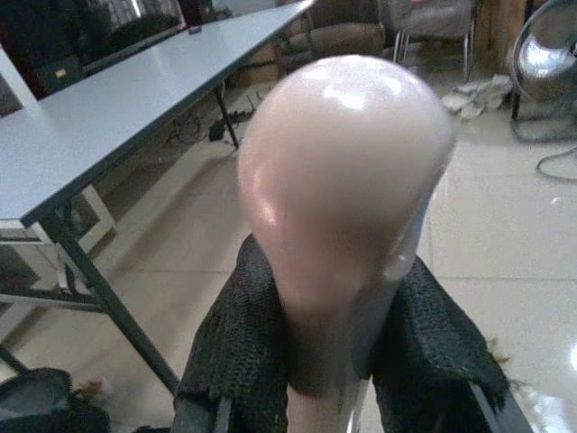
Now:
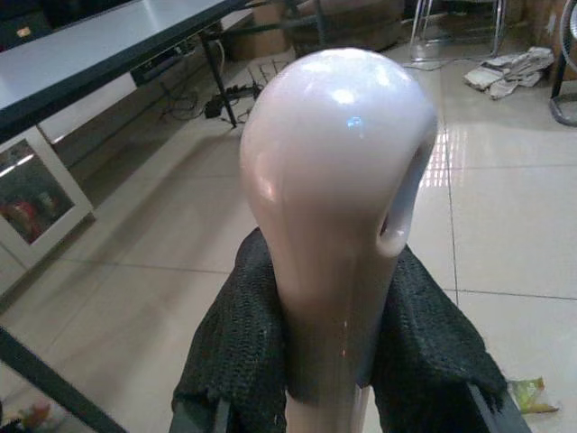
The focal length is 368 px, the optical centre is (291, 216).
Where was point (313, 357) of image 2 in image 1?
on the gripper
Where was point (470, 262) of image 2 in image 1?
[444, 255]
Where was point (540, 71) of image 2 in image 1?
[502, 95]
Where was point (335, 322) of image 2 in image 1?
on the gripper
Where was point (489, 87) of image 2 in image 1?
[460, 109]
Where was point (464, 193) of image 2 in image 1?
[440, 200]
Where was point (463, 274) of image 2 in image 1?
[439, 265]
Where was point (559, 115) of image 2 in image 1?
[518, 133]
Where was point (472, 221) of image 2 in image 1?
[446, 222]
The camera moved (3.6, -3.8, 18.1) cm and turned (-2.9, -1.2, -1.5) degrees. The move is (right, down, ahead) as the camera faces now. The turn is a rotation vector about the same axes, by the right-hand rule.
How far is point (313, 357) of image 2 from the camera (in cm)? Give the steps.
Match in image 1: it moves with the camera, so can't triangulate
Estimated depth ~ 6.7 cm
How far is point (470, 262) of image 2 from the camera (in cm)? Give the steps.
Match in image 1: (444, 255)
Lens distortion: small
Corrected for the turn = (444, 255) rotated by (2.9, 1.2, 1.5) degrees = (452, 241)
Parallax in y = 241 - 262 = -21 px
Pixels from centre = 241 - 216 = 25 px
Depth = (focal length * move down - pixels from centre * move ahead) / parallax = (368 * (-3.8) - 25 * 18.1) / (-21) = (-1398.4 - 452.5) / (-21) = -1850.9 / (-21) = 88.1 cm
